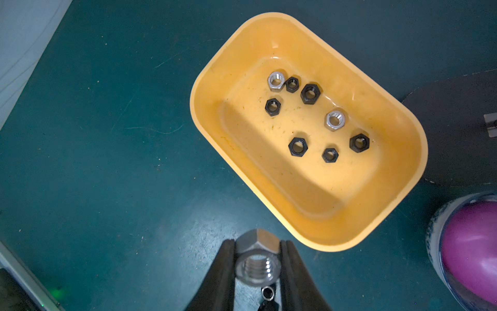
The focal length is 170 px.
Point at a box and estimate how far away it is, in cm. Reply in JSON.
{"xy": [397, 129], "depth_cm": 19.5}
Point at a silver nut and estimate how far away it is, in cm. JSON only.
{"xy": [257, 265], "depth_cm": 8.7}
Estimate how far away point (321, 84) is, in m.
0.243
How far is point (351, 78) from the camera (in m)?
0.195
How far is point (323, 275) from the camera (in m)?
0.230
